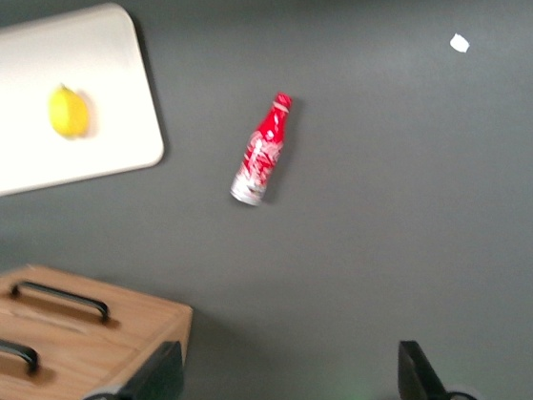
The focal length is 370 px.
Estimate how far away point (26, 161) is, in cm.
68.5
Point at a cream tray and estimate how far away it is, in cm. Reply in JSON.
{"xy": [105, 88], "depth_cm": 64.9}
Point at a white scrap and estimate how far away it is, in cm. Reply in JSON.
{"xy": [460, 43], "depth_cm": 59.8}
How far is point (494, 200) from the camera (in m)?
0.640
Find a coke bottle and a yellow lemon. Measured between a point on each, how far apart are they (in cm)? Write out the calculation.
Coke bottle: at (262, 150), depth ≈ 59.6 cm
Yellow lemon: at (69, 113), depth ≈ 61.9 cm
Gap across the image ≈ 34.0 cm
Depth gap = 61.9 − 59.6 = 2.3 cm
Total distance = √(gap across the image² + depth gap²) = √(34.0² + 2.3²) = 34.1 cm
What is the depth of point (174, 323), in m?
0.642
